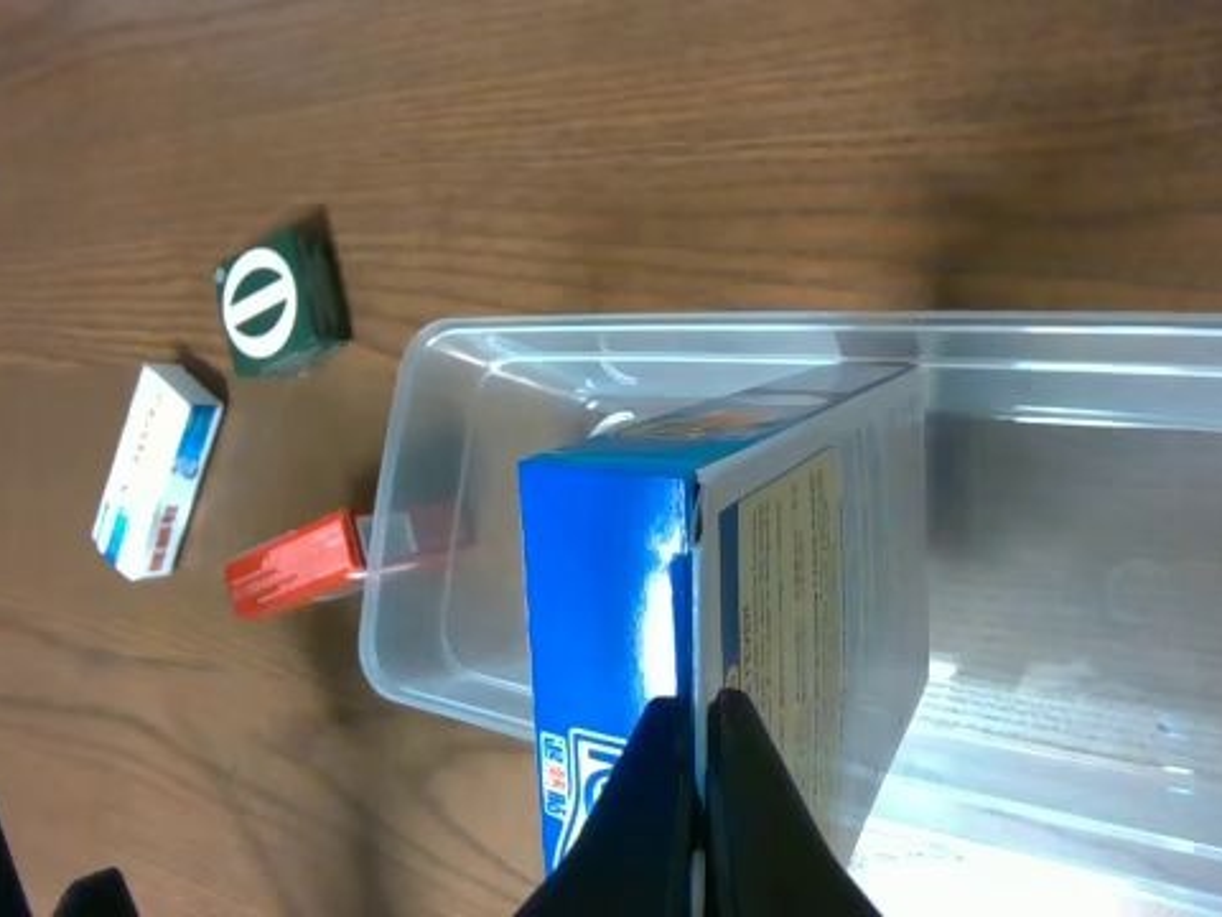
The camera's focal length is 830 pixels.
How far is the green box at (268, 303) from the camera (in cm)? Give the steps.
True size ~ 6.7 cm
Endpoints: (220, 315), (339, 286)
Size in pixels = sqrt((339 - 220)**2 + (315 - 286)**2) = 122 px
Distance = focal length * true size / size in pixels = 830 * 6.7 / 122 = 45.6 cm
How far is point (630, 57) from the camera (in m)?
0.353
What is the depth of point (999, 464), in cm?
29.9
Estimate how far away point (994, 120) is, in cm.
29.3
